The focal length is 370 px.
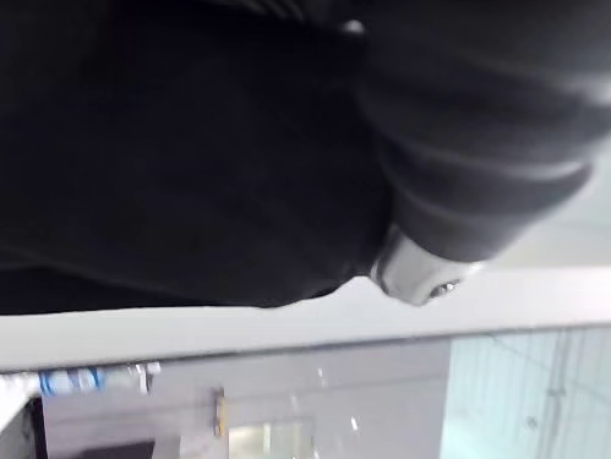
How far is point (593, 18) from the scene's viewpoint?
42 mm

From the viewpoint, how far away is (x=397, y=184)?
2.94 inches

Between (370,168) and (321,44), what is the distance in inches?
1.13

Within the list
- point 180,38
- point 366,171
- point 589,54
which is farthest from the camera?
point 366,171

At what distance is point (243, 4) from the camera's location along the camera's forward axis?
6.7 centimetres

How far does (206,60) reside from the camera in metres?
0.070

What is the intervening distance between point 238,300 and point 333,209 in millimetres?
37

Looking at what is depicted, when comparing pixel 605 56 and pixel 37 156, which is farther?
pixel 37 156

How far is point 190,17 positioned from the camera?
0.066 meters

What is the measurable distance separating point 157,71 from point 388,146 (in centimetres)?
4.5

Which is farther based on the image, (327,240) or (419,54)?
(327,240)

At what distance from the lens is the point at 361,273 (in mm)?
101

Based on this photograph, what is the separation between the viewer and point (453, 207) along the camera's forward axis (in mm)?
70

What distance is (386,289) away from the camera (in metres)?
0.100

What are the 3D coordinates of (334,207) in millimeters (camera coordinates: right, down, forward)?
(7, -5, 88)

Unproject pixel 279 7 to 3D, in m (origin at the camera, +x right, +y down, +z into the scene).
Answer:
(-0.005, -0.040, 0.067)

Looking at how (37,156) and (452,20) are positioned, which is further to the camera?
(37,156)

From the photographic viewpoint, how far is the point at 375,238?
91mm

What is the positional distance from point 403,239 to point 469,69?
4.2 cm

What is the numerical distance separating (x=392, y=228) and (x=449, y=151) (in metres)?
0.030

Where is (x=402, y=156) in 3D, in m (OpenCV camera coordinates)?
(0.018, -0.013, 0.067)

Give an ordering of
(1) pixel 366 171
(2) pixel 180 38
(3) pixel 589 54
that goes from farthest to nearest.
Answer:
(1) pixel 366 171 → (2) pixel 180 38 → (3) pixel 589 54
